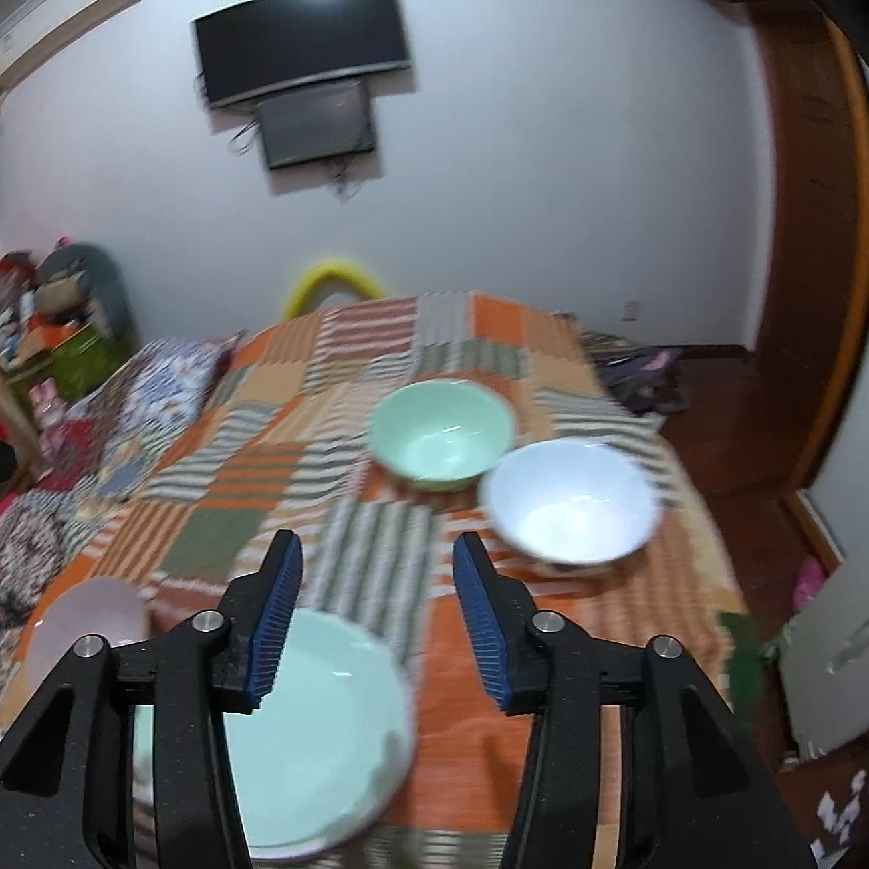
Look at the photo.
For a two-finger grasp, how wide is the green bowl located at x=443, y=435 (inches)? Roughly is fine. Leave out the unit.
6
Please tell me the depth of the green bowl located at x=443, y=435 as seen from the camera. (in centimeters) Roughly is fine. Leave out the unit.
45
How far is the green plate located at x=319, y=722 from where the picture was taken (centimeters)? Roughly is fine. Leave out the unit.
22
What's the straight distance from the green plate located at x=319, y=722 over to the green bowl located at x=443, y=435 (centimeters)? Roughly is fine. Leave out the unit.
31
